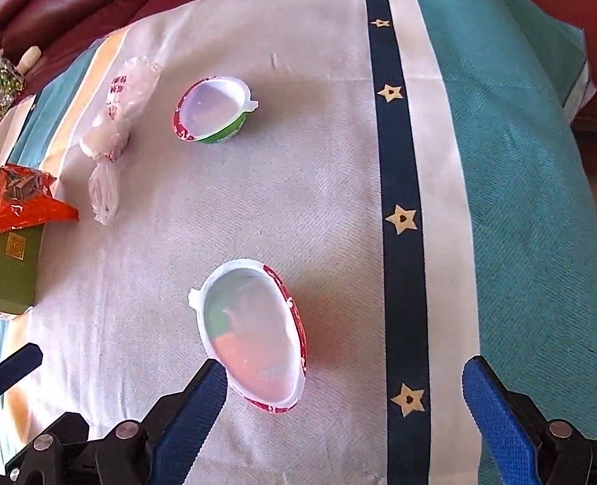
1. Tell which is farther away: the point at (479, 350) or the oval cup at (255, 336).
The oval cup at (255, 336).
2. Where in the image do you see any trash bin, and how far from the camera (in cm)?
This photo doesn't show any trash bin.
